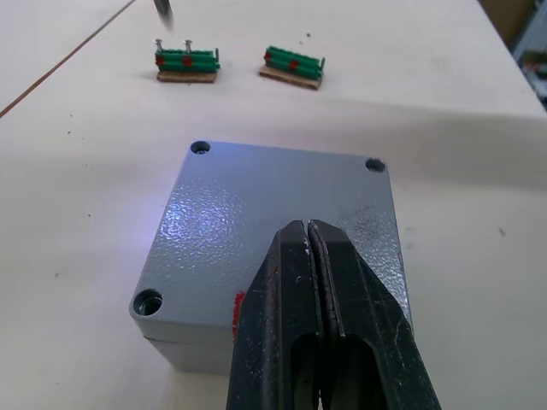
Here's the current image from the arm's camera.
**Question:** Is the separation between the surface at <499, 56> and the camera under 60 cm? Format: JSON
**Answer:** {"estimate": true}

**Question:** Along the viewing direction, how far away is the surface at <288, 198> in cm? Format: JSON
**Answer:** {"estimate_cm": 11.6}

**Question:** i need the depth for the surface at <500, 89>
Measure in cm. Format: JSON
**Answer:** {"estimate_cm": 28.1}

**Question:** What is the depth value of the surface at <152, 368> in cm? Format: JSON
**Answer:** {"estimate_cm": 12.8}

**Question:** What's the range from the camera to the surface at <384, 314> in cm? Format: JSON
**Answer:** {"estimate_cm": 6.2}

